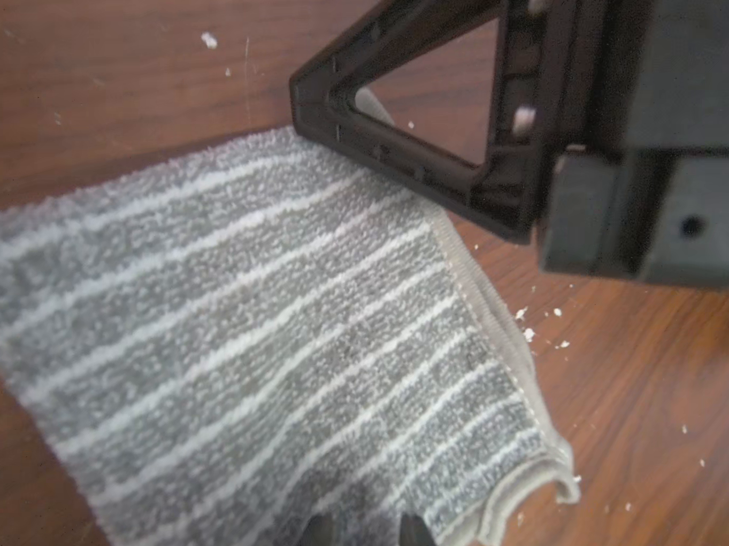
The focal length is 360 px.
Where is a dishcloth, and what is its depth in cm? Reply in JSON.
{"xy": [239, 330], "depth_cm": 10.2}
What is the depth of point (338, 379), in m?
0.115
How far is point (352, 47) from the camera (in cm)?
10.3
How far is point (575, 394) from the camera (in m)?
0.169
